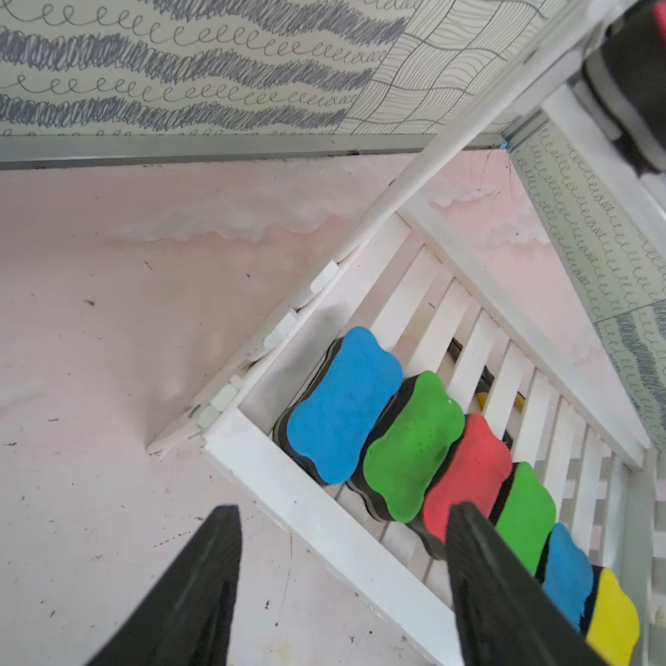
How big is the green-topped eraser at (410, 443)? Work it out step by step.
Physical size ≈ 7.2 cm
Edges: (373, 513), (442, 384)
Size in the image = √((442 - 373)² + (513 - 384)²) = 146 px
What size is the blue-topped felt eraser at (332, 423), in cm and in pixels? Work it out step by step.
Physical size ≈ 6.8 cm
Edges: (302, 466), (383, 350)
Size in the image = √((383 - 302)² + (466 - 350)²) = 141 px
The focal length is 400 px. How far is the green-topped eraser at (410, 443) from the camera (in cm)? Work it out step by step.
Depth = focal length · physical size / size in the image = 400 · 7.2 / 146 = 19.7 cm
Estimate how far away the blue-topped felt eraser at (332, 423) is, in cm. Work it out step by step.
Depth = focal length · physical size / size in the image = 400 · 6.8 / 141 = 19.3 cm
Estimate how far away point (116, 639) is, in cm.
6.1
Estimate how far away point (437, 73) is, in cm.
46.9
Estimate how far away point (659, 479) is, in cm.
31.2
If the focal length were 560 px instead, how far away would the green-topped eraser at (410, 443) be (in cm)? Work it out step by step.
Depth = focal length · physical size / size in the image = 560 · 7.2 / 146 = 27.6 cm
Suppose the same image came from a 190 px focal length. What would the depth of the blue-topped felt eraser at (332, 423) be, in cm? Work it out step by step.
Depth = focal length · physical size / size in the image = 190 · 6.8 / 141 = 9.2 cm
